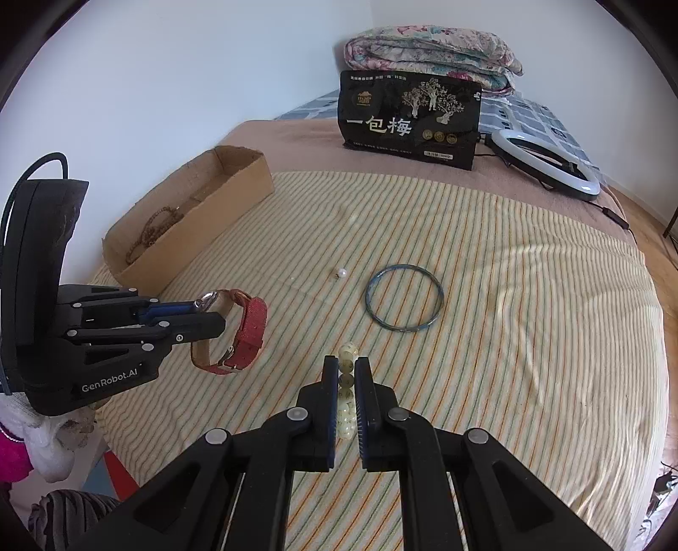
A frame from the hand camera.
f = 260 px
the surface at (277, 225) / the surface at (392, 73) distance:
30.6 cm
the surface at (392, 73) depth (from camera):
29.3 cm
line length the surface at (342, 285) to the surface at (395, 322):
6.1 cm
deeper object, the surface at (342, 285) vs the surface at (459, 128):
The surface at (459, 128)
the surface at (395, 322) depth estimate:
21.5 cm
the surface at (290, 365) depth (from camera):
20.4 cm
